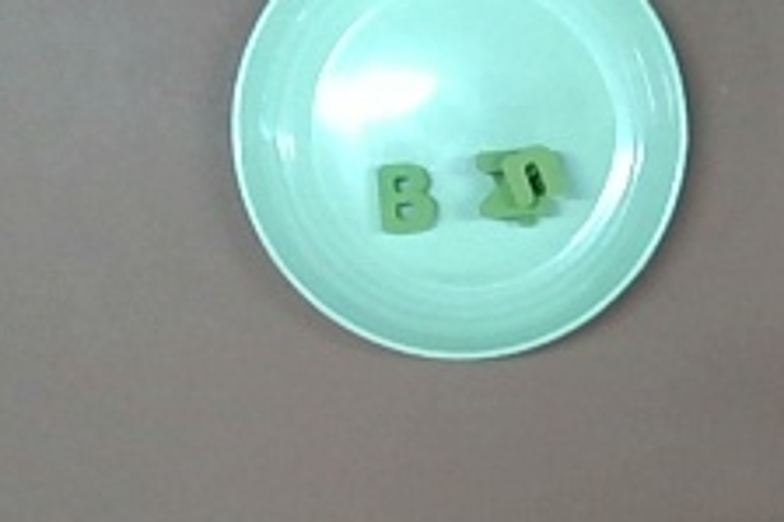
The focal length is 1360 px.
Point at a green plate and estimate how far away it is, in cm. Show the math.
Pixel: (460, 120)
Opposite edges: (232, 129), (684, 129)
Size in pixels = 684 - 232 = 452 px
Real size ≈ 19.9 cm
Depth = focal length * real size / size in pixels = 1360 * 19.9 / 452 = 59.9 cm
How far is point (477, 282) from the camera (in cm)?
62.7
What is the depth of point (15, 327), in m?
0.631
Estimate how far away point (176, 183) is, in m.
0.623
